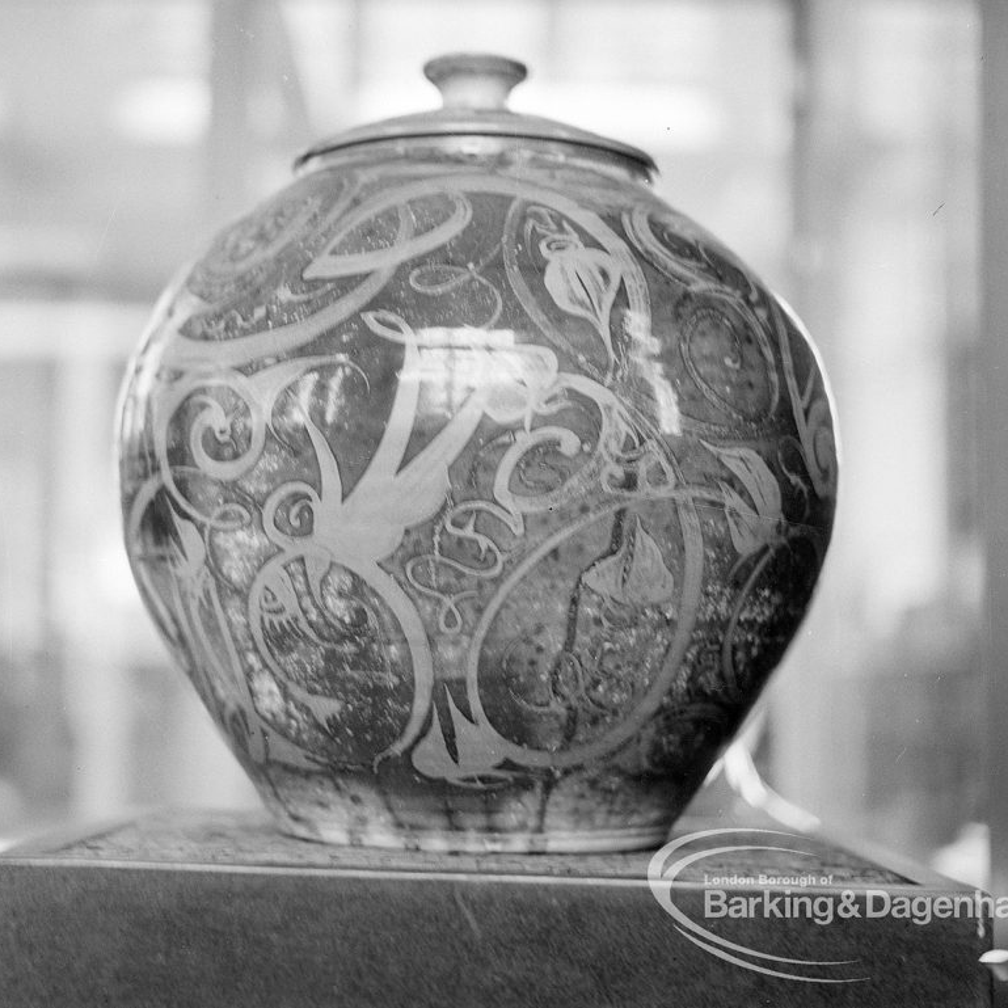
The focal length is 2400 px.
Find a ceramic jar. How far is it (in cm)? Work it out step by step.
Location: (473, 486)
Endpoints: (431, 67), (517, 846)
Size in pixels = √((517 - 431)² + (846 - 67)²) = 784 px
Real size ≈ 32.6 cm
Distance from the camera = focal length · real size / size in pixels = 2400 · 32.6 / 784 = 99.8 cm
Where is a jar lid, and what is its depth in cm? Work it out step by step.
Location: (475, 112)
Endpoints: (311, 147), (656, 163)
Size in pixels = √((656 - 311)² + (163 - 147)²) = 345 px
Real size ≈ 15.6 cm
Distance from the camera = focal length · real size / size in pixels = 2400 · 15.6 / 345 = 108.5 cm
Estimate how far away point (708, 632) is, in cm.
99.9
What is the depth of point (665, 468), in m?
0.978
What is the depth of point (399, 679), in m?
0.983
